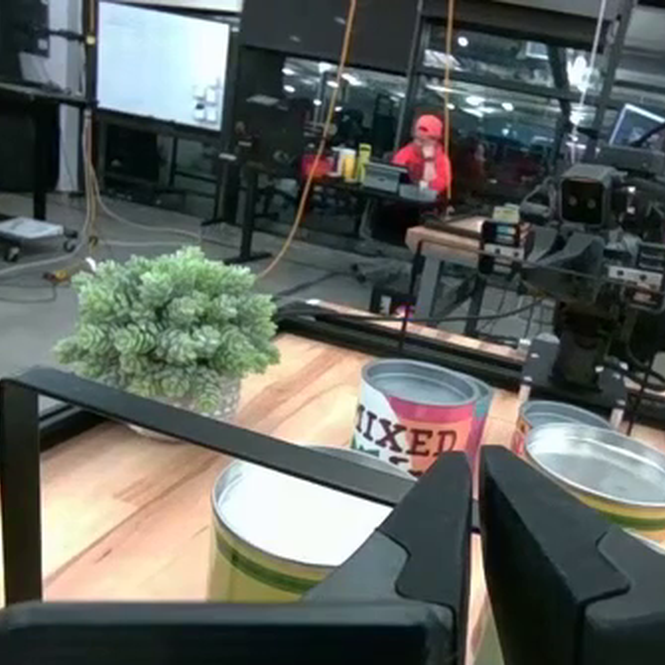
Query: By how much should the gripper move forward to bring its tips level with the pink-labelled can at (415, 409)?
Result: Approx. 0.142 metres
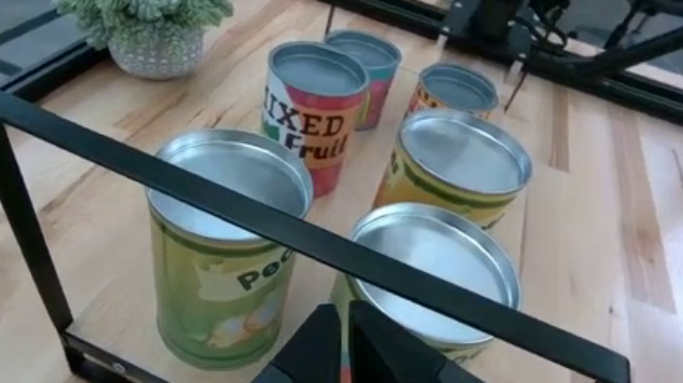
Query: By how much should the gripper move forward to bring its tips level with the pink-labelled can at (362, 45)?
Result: Approx. 0.327 metres
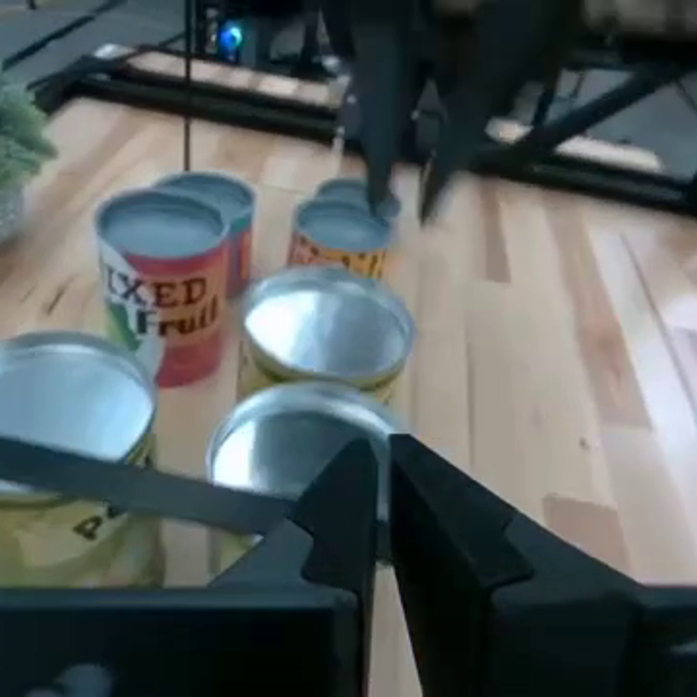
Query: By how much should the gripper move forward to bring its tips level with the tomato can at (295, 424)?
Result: Approx. 0.091 metres
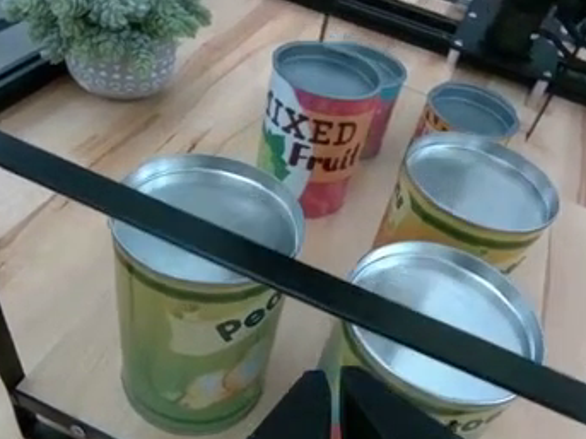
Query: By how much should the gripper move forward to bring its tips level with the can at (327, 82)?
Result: Approx. 0.247 metres
